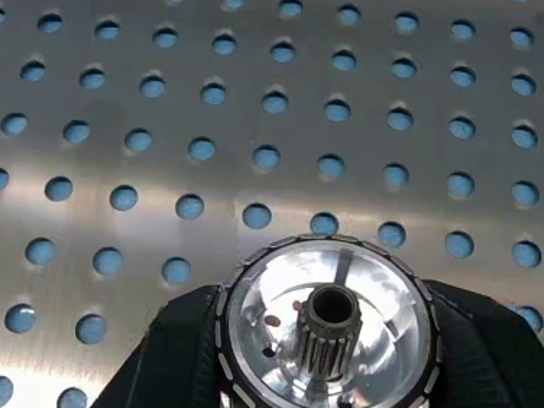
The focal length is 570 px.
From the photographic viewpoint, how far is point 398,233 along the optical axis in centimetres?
14.9

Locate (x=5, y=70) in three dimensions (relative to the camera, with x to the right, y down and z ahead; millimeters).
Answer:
(-78, -39, 165)

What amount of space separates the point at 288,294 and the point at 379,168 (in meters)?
0.075

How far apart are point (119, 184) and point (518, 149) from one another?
11.0cm

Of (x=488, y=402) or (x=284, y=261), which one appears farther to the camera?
(x=284, y=261)

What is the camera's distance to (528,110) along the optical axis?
0.169 metres

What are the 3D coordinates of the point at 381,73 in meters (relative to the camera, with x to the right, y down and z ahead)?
(0.032, -0.038, 0.171)

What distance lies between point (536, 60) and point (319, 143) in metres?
0.075

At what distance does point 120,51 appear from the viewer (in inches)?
6.70

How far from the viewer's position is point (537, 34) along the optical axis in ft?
0.599

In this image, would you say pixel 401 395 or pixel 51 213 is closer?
pixel 401 395

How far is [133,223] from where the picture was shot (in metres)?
0.145

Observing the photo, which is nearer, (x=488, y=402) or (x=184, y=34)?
(x=488, y=402)

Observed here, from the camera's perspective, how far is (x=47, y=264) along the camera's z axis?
0.139m

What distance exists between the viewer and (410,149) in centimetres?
16.0

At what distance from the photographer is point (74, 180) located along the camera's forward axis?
14.9 centimetres

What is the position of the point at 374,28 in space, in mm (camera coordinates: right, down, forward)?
(31, -54, 180)

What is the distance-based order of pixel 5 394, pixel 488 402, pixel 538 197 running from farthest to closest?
pixel 538 197 → pixel 5 394 → pixel 488 402

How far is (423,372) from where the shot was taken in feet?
0.273

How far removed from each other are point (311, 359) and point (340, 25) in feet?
0.407

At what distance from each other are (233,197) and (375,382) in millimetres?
76

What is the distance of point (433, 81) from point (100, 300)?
4.41 inches

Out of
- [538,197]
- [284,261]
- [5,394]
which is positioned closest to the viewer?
[284,261]
